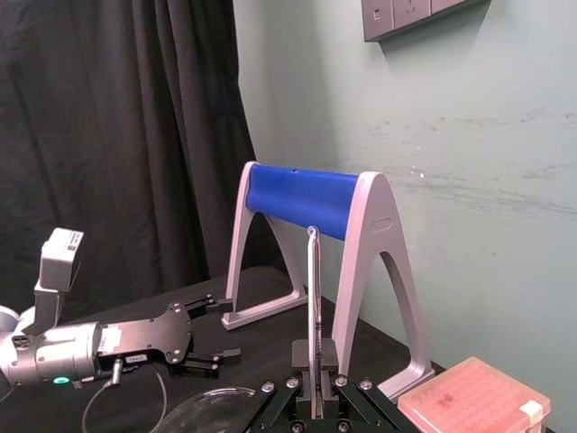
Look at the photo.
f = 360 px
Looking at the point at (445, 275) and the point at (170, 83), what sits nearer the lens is the point at (445, 275).
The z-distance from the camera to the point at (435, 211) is 74.3 cm.
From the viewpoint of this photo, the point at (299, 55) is 103.7 cm away.
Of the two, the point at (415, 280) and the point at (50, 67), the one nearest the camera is the point at (415, 280).
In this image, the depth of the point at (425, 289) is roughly 81.3 cm.
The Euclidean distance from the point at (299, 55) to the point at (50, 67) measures 74.2 cm.
